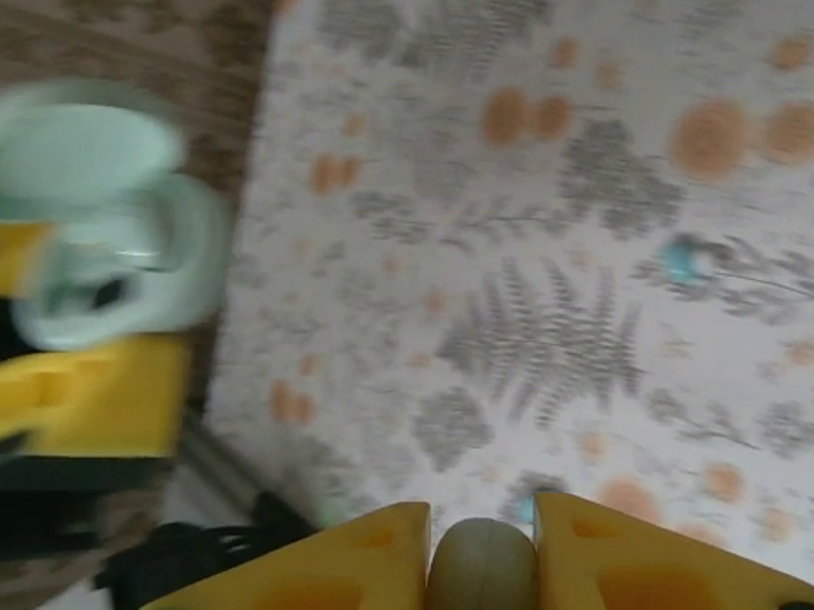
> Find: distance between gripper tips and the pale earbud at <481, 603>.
around 1.3 centimetres
